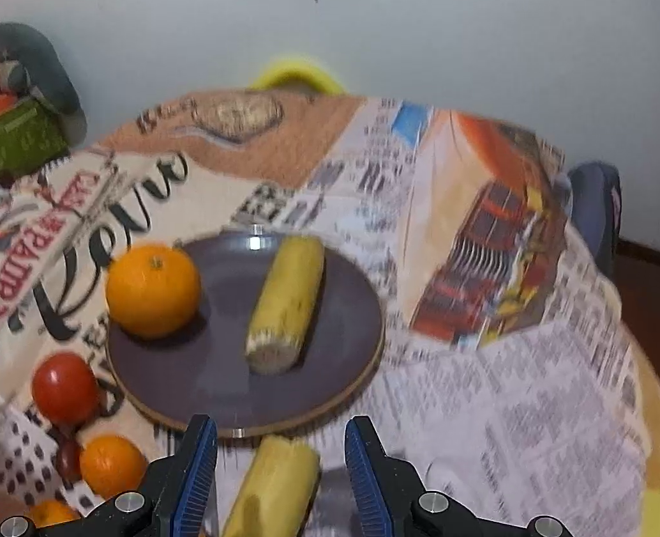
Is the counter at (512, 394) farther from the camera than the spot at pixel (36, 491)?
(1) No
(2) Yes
(2) Yes
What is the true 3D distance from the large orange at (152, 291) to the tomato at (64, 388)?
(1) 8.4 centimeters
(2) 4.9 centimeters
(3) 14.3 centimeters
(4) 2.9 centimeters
(1) 8.4 centimeters
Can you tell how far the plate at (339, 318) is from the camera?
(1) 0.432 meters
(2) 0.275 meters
(2) 0.275 meters
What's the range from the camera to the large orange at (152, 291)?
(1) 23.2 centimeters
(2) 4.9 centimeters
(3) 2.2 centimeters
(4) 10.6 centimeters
(1) 23.2 centimeters
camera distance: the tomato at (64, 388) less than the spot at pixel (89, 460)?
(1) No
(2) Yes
(1) No
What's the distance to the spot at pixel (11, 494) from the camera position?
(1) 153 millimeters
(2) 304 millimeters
(1) 153 millimeters
